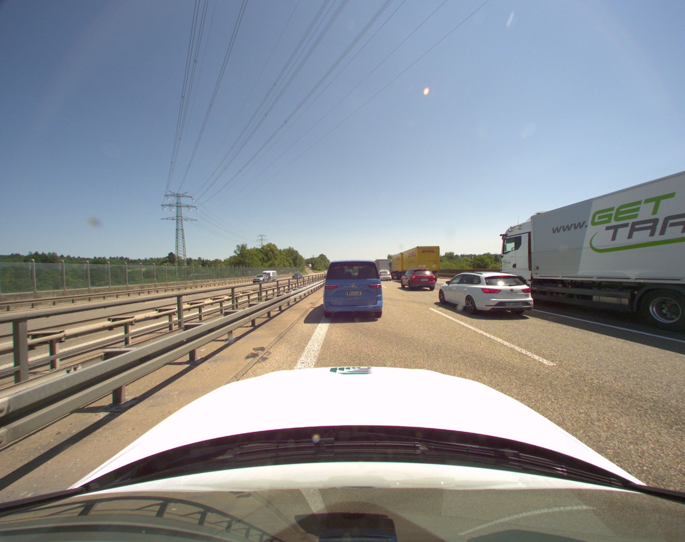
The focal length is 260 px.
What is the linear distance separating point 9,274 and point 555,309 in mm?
32798

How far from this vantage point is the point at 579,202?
825 cm

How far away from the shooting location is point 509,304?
7714 mm

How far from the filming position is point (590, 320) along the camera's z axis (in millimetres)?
7301

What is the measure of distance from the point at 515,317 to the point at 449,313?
194cm

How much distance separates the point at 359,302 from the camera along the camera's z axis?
7804 millimetres

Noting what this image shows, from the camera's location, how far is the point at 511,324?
6989 mm

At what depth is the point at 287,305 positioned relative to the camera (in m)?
10.7

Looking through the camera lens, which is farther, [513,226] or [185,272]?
[185,272]

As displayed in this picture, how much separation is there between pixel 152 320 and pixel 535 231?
13320 millimetres

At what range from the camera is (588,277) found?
8.03 meters

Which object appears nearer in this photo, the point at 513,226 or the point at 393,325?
the point at 393,325

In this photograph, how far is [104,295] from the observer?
2376 cm

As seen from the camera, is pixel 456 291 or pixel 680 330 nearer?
pixel 680 330

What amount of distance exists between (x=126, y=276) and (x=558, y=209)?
36615 millimetres

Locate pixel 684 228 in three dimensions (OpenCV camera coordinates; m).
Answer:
(7.46, -0.89, 5.67)

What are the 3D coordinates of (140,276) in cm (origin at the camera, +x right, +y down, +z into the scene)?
(-2418, 82, 2999)

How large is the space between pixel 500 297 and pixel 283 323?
21.5 ft

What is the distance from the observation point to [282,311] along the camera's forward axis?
911cm

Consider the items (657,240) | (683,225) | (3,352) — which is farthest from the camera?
(657,240)

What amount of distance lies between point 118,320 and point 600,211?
42.5 ft

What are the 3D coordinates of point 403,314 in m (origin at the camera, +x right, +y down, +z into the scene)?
(1.91, 1.50, 8.74)

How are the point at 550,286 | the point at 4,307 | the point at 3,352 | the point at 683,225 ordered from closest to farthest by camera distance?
the point at 3,352 < the point at 683,225 < the point at 550,286 < the point at 4,307
